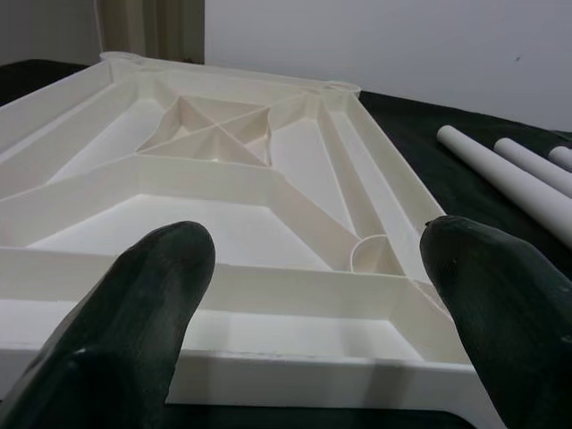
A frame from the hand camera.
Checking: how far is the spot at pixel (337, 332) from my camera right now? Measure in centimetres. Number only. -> 16.8
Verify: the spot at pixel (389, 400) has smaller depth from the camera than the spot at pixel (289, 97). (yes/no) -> yes
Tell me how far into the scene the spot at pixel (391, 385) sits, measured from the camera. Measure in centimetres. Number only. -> 13.2
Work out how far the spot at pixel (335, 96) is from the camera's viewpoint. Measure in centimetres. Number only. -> 42.4
